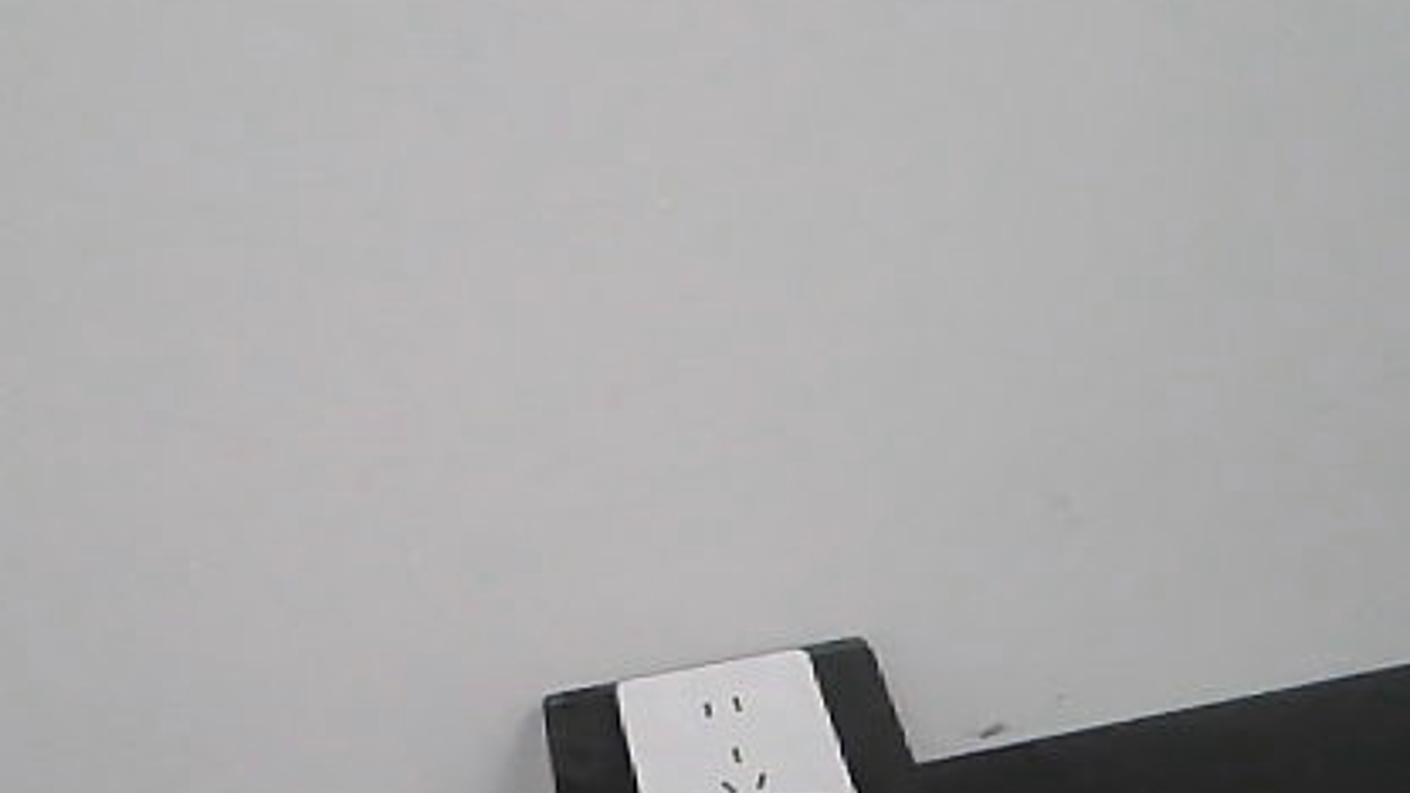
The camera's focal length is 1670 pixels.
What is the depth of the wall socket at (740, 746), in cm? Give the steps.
Real size ≈ 8.7 cm
Edge pixels: (632, 767), (836, 729)
Size in the image = √((836 − 632)² + (767 − 729)²) = 208 px
Distance = focal length × real size ÷ size in the image = 1670 × 8.7 ÷ 208 = 69.9 cm
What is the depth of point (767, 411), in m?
0.717
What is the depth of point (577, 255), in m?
0.680
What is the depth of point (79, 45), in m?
0.617
